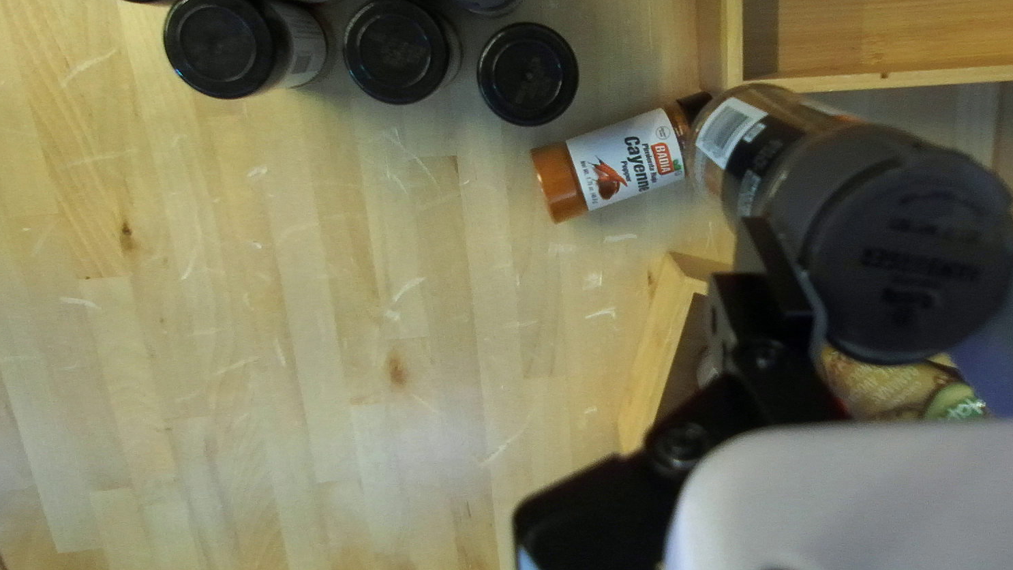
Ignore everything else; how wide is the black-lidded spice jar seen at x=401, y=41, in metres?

0.047

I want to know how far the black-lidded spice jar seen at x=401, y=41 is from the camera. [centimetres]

30.1

